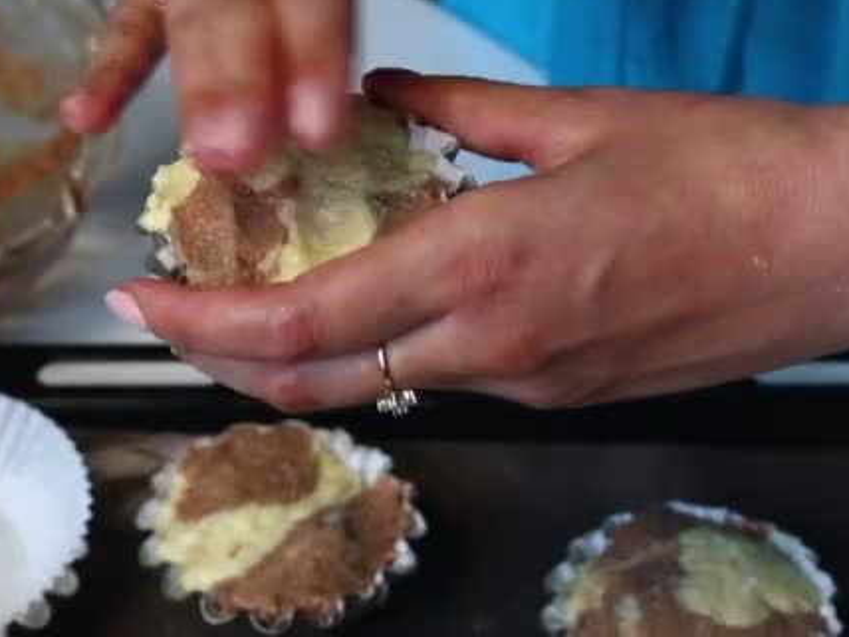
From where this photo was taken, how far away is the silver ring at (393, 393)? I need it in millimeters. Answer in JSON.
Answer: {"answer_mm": 495}
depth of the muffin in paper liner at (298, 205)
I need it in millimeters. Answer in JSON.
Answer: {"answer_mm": 496}
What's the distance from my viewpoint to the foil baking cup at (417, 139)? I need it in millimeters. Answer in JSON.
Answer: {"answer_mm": 499}
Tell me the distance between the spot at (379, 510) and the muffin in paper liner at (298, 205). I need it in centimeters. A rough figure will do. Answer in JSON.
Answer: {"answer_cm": 15}
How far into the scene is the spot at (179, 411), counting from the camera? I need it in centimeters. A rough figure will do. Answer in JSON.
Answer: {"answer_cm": 65}
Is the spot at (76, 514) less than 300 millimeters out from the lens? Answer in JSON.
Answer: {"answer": false}
